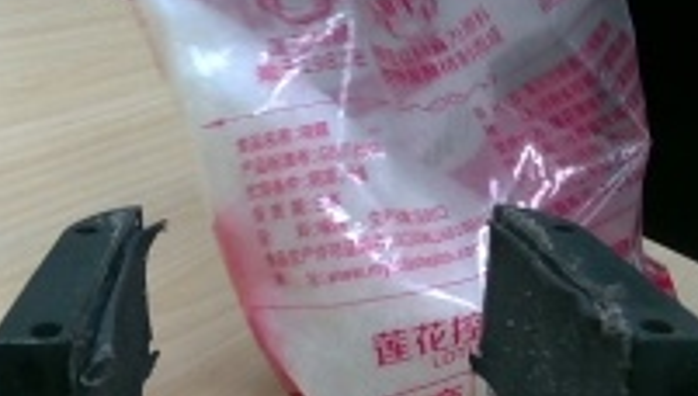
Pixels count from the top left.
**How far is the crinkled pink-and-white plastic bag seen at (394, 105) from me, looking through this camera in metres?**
0.176 meters

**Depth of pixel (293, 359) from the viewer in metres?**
0.169 meters

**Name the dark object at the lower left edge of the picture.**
A gripper jaw

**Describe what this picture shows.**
A clear and white plastic bag with pink-red Chinese printing stands on a light wood-grain surface, with two dark gripper jaws in the foreground.

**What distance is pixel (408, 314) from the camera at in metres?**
0.167 meters

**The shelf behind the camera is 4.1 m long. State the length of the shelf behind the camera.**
4.1 m

